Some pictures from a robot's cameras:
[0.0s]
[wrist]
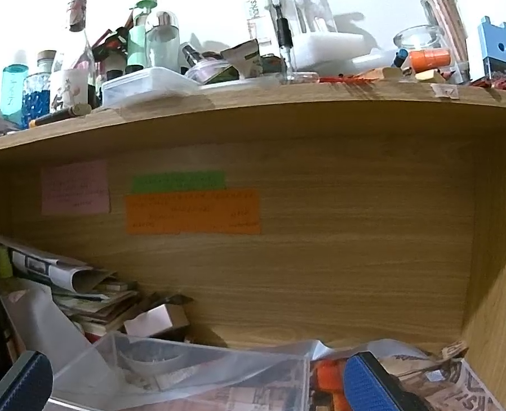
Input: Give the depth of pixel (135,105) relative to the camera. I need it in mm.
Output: 265 mm or so.
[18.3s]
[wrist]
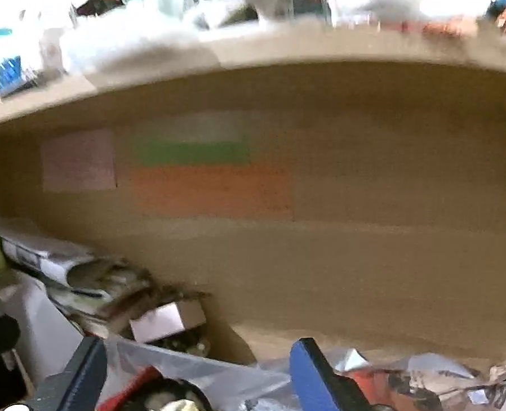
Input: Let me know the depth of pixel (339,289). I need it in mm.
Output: I'd say 387 mm.
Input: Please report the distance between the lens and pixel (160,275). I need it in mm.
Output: Estimated at 449 mm.
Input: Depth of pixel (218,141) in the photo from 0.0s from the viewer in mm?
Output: It's 460 mm away.
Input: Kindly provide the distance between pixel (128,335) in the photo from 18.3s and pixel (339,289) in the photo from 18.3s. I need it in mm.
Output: 265 mm or so.
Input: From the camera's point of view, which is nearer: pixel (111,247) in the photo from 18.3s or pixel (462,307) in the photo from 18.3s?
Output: Pixel (462,307) in the photo from 18.3s is nearer.
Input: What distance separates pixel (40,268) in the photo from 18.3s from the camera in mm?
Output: About 338 mm from the camera.
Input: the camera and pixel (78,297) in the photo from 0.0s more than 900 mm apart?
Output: No.
